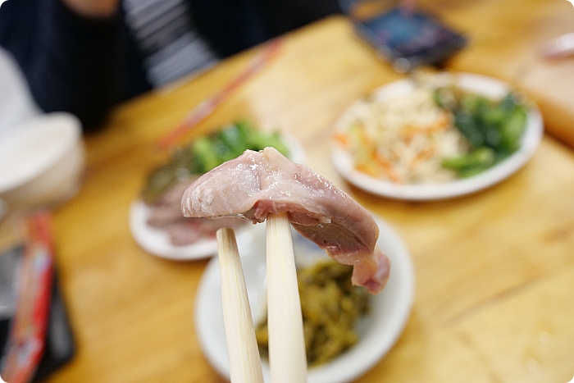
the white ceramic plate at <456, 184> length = 7.4 in
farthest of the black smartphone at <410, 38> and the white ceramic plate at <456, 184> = The black smartphone
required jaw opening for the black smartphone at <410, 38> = 3.0 in
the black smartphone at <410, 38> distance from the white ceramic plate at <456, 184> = 10.5 in
